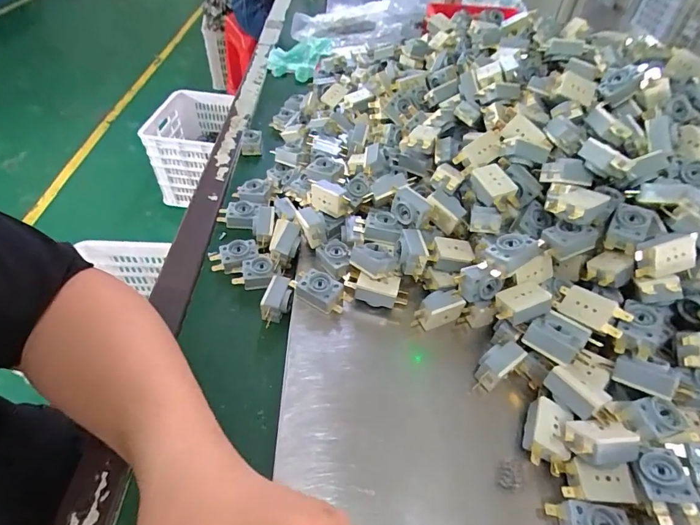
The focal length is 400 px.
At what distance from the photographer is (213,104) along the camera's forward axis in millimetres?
1706

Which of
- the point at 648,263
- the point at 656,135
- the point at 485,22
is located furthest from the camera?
the point at 485,22

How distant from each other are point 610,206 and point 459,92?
0.722ft

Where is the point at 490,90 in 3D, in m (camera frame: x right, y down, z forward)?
(0.155, -0.190, 0.438)

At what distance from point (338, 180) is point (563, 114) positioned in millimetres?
238

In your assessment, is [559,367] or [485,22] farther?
[485,22]

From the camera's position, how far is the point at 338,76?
650mm

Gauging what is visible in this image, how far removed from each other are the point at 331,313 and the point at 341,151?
0.24m

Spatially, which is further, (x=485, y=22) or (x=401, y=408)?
(x=485, y=22)

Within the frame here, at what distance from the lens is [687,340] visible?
29.6 centimetres

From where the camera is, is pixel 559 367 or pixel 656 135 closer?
pixel 559 367

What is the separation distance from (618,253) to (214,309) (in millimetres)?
368

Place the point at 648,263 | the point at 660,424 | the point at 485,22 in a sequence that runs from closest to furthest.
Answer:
the point at 660,424 < the point at 648,263 < the point at 485,22

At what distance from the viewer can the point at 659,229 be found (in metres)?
0.34

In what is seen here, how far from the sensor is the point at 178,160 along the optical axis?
1.51 metres

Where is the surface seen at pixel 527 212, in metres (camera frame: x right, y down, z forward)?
(0.166, -0.047, 0.370)

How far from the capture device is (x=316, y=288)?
0.36m

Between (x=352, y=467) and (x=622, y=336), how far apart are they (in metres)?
0.23

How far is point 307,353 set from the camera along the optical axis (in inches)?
13.18

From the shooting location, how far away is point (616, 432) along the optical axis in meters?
0.26

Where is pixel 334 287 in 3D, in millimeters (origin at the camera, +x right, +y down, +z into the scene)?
(-14, 23, 360)

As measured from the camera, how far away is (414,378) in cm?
32.8

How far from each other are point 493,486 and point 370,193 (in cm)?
27.4
